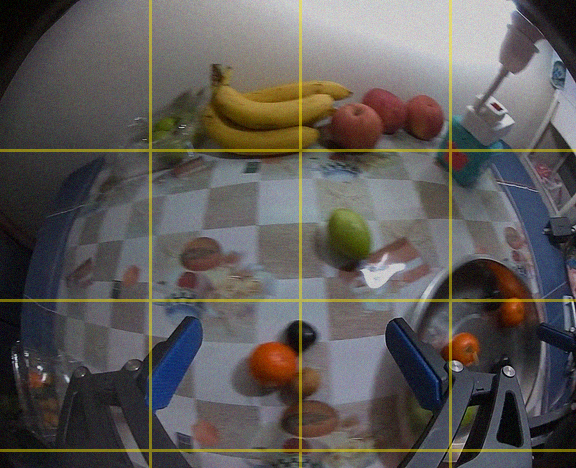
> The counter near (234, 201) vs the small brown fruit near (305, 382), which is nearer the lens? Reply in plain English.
Of the counter near (234, 201) and the small brown fruit near (305, 382), the camera is closer to the small brown fruit.
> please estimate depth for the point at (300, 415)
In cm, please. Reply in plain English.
The scene depth at the point at (300, 415) is 16.2 cm.
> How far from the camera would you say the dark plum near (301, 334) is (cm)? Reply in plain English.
The distance between the lens and the dark plum near (301, 334) is 17.4 cm.
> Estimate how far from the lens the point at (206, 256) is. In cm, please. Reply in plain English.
The camera is separated from the point at (206, 256) by 23.0 cm.
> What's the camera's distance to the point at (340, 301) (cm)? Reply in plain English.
The estimated depth of the point at (340, 301) from the camera is 20.4 cm.
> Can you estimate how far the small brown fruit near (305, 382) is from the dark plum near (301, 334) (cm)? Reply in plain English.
The Euclidean distance from the dark plum near (301, 334) to the small brown fruit near (305, 382) measures 4.1 cm.
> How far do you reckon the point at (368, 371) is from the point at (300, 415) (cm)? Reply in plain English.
distance from the point at (368, 371) to the point at (300, 415) is roughly 7.5 cm
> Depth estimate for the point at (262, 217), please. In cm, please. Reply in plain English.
The distance between the lens and the point at (262, 217) is 24.3 cm.
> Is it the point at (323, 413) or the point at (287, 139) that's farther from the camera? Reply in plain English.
Seen from the camera, of the point at (323, 413) and the point at (287, 139) the further one is the point at (287, 139).
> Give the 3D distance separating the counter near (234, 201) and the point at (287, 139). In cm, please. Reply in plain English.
Measured in 3D, the distance from the counter near (234, 201) to the point at (287, 139) is 10.7 cm.
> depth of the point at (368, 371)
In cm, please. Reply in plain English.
The distance from the camera to the point at (368, 371) is 17.5 cm.
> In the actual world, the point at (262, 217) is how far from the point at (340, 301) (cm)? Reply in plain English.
The straight-line distance between the point at (262, 217) and the point at (340, 301) is 12.3 cm.
